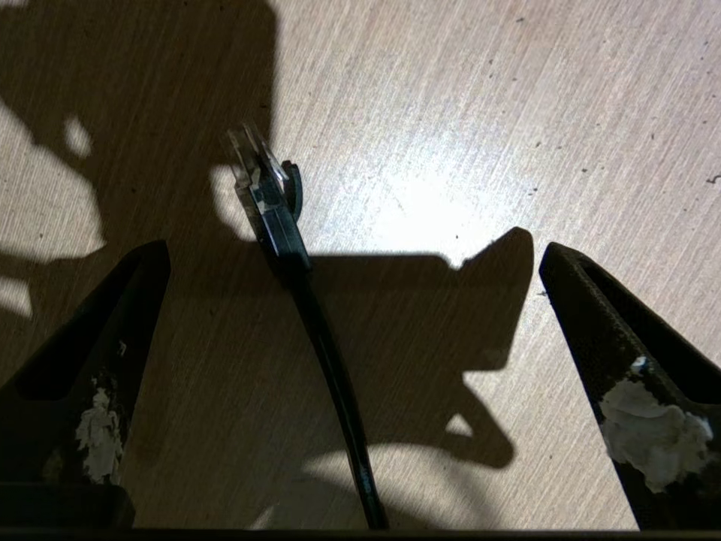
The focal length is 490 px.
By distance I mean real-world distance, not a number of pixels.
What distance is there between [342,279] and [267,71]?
5.6 cm

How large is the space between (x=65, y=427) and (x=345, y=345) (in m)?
0.082

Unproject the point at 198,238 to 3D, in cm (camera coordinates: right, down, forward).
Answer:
(-4.3, -0.8, 12.6)

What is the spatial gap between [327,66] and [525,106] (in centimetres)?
5.1

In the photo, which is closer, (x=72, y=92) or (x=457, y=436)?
(x=72, y=92)

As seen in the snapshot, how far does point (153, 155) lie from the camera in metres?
0.120

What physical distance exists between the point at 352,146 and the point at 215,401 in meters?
0.082

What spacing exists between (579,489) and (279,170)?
5.19 inches

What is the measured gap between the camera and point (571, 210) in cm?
13.5

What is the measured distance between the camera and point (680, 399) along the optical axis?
3.23 inches

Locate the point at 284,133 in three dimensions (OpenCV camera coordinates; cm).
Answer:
(-1.9, -3.5, 12.2)

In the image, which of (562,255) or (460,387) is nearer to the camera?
(562,255)

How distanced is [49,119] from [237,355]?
0.255 feet

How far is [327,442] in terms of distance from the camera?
0.146 m

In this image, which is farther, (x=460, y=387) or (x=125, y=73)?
(x=460, y=387)

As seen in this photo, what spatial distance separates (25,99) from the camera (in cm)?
11.3

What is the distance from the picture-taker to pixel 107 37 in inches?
4.42

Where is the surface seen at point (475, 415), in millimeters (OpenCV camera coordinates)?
(33, 43, 146)

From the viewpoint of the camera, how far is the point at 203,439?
0.462ft

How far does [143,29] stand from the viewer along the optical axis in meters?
0.113

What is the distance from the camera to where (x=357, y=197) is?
0.420ft
